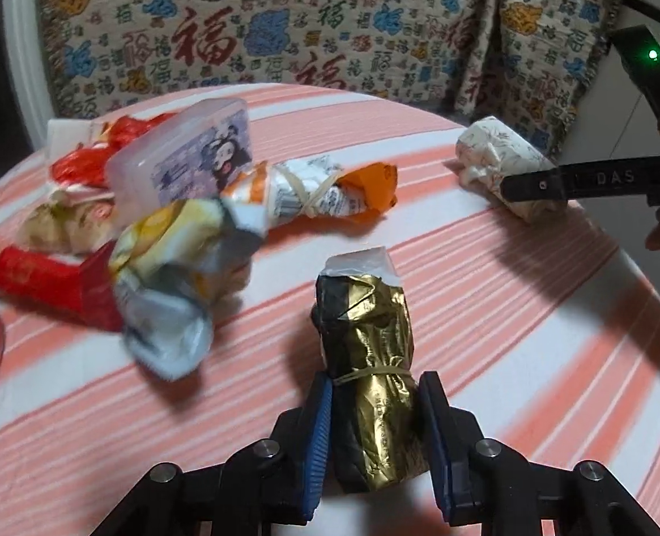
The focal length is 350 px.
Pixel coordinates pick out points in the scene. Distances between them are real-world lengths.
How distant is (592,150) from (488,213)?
0.63 meters

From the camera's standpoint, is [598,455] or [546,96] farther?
[546,96]

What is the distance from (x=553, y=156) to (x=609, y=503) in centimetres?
84.7

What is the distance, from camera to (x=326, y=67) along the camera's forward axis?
0.64 meters

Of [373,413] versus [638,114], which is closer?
[373,413]

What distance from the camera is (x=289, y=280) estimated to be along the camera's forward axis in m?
0.17

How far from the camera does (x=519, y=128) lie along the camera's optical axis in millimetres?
708

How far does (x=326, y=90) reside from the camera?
352 mm

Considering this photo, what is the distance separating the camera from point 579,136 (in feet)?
1.98

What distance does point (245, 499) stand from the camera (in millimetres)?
60

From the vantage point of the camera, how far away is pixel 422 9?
0.59 meters

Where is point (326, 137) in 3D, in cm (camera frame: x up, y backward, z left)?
(10.8, -27.4, 0.5)

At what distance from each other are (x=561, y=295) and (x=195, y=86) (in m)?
0.65

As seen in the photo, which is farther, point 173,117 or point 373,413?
point 173,117

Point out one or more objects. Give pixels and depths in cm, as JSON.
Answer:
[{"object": "orange packet", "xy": [332, 195], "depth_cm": 16.7}, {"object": "cartoon label", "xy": [191, 161], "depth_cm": 16.5}, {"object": "crumpled silvery bag", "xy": [174, 280], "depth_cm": 10.5}, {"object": "striped tablecloth", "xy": [519, 314], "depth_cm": 16.4}, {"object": "floral packet", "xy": [491, 150], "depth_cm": 21.8}, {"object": "patterned sofa cover", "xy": [264, 3], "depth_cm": 48.0}]

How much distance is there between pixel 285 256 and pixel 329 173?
0.158ft

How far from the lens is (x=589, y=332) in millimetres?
157

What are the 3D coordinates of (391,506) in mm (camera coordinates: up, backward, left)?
(-84, -100, -20)
